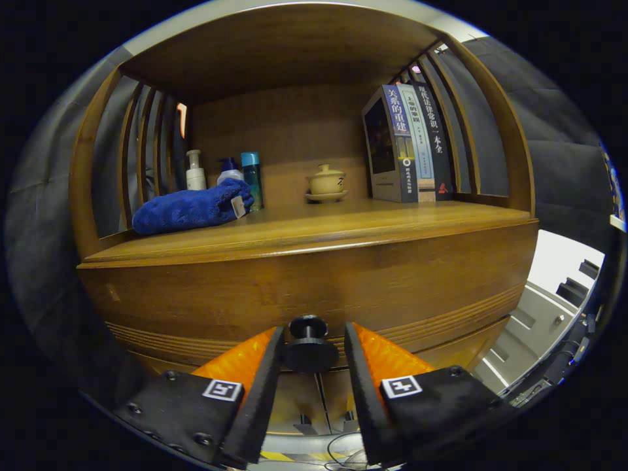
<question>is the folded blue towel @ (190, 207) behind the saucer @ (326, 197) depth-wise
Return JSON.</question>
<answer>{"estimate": false}</answer>
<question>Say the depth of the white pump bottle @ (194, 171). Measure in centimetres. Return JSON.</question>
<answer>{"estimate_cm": 48.5}</answer>
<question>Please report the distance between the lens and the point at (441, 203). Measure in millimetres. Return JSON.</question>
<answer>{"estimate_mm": 302}</answer>
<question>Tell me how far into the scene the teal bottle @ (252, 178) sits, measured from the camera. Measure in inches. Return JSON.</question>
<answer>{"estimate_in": 19.4}</answer>
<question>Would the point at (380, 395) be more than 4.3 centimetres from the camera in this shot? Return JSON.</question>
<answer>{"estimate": true}</answer>
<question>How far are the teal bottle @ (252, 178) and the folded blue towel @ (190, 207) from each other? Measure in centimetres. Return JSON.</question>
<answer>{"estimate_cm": 24.1}</answer>
